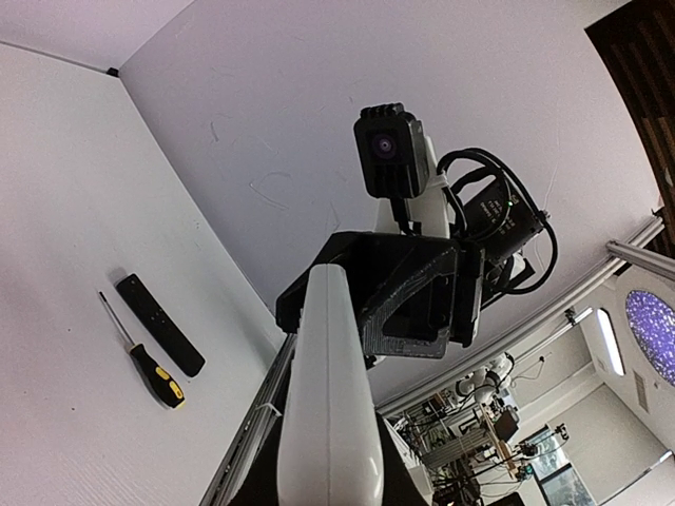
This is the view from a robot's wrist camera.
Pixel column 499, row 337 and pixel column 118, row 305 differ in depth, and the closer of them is pixel column 118, row 305.
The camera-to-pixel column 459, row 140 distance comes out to 26.7in.
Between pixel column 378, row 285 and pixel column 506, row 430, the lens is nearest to pixel column 378, row 285.
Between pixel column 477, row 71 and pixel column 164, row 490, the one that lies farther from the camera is pixel column 477, row 71.
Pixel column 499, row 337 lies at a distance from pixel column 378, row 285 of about 28.2in.
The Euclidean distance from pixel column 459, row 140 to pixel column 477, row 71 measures 6.3in.
